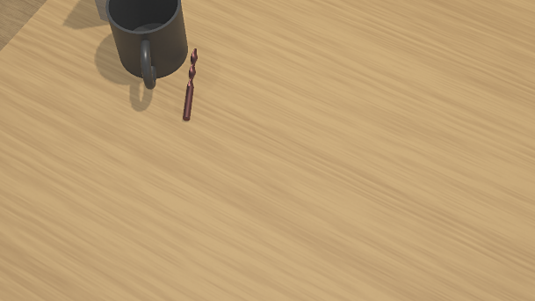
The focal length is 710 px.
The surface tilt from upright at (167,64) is 0°.
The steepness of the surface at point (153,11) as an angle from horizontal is 90°.
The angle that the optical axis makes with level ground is 62°.
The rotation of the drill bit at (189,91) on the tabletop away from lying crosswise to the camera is 87°.
